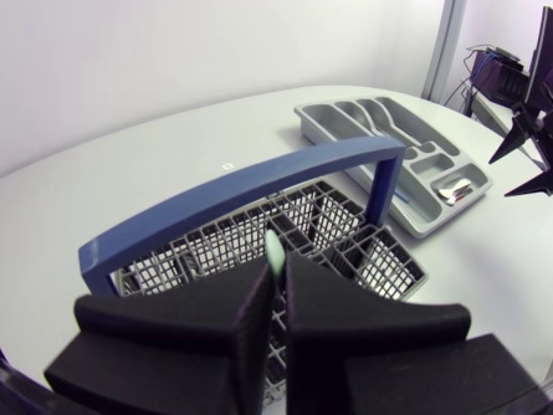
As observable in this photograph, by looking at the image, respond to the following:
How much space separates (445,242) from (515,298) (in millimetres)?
156

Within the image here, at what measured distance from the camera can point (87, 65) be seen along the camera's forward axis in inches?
17.49

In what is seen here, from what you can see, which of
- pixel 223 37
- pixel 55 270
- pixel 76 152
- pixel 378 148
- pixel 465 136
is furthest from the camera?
pixel 465 136

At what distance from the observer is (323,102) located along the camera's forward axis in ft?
1.870

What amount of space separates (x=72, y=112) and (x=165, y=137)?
9.57 inches

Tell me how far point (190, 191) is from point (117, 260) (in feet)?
0.148

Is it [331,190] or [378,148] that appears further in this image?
[331,190]

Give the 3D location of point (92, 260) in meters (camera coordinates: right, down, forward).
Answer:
(-0.079, 0.024, 0.101)

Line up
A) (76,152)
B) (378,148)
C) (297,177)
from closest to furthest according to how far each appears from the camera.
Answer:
1. (297,177)
2. (378,148)
3. (76,152)

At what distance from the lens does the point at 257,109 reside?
65.4 cm

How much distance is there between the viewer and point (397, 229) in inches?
15.68

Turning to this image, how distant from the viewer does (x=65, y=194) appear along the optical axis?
41.4 cm

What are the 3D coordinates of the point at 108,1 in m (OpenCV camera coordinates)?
(-0.349, -0.405, 0.380)

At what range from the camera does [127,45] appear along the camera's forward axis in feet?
1.544

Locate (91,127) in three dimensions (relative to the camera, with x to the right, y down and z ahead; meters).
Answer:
(-0.436, -0.177, 0.538)

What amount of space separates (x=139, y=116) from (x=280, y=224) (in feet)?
1.740

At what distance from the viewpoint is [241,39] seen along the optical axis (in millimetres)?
606

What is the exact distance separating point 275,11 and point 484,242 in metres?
0.701

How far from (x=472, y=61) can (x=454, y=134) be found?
938 millimetres

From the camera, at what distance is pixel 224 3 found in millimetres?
518

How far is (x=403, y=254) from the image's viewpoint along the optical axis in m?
0.222

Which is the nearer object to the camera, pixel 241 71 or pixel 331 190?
pixel 331 190

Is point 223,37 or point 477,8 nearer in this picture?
point 223,37
